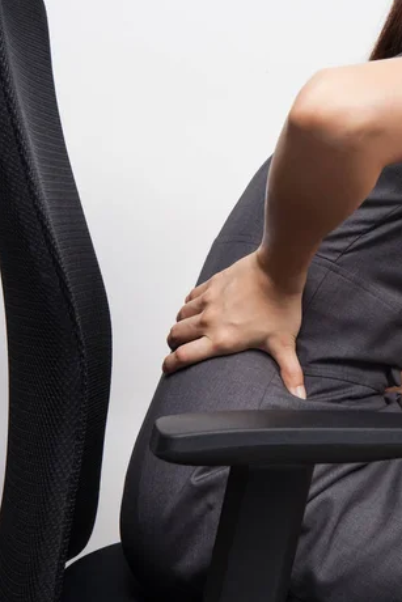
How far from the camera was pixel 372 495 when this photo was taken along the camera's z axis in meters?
0.66

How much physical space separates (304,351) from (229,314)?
7 centimetres

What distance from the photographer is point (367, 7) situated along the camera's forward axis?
1.67m

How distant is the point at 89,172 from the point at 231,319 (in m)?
0.91

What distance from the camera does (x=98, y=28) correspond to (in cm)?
158

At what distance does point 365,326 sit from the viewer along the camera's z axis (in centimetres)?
73

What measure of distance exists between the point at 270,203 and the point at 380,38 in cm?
37

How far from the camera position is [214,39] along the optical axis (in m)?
1.61

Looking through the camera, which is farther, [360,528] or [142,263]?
[142,263]

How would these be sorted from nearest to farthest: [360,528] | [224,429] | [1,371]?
[224,429] < [360,528] < [1,371]

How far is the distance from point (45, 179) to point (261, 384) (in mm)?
224

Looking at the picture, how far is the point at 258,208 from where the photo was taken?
80 centimetres

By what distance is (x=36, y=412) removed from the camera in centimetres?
59

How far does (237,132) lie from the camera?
163 centimetres

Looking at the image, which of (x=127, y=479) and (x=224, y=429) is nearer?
(x=224, y=429)

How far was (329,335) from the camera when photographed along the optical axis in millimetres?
735

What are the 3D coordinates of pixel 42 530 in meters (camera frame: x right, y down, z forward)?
(-0.10, 0.15, 0.57)

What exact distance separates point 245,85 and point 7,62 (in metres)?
1.16

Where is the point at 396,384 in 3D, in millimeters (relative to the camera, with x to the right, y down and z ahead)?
(169, 72, 790)

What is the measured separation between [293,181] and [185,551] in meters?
0.28

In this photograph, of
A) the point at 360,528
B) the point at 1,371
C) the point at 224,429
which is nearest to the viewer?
the point at 224,429

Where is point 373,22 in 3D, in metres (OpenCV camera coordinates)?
(0.31, -0.51, 1.67)
